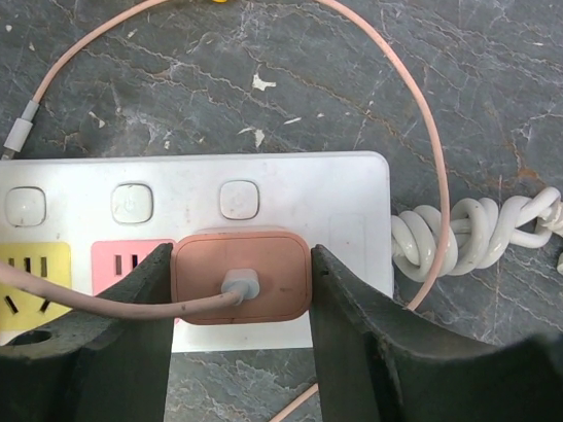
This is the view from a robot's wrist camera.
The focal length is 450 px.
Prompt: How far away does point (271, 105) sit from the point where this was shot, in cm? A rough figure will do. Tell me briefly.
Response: 21 centimeters or so.

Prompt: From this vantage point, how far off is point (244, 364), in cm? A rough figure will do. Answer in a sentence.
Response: It's about 21 centimeters away.

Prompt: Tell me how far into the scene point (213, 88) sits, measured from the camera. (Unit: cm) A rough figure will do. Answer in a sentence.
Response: It's 20 centimeters away.

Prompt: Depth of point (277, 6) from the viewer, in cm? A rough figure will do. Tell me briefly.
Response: About 21 centimeters.

